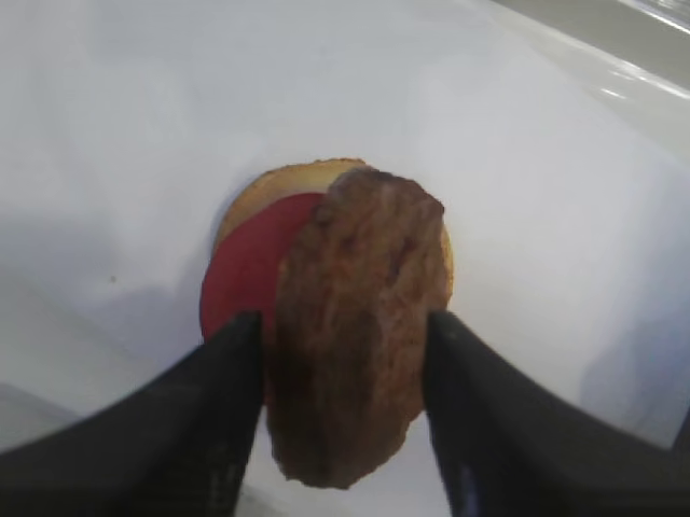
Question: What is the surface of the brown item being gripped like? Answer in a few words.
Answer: Uneven with darker blotches

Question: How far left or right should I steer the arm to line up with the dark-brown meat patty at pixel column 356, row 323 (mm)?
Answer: 2 right

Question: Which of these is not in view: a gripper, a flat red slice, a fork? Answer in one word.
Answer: Fork

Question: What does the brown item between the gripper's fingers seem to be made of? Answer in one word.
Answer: Meat

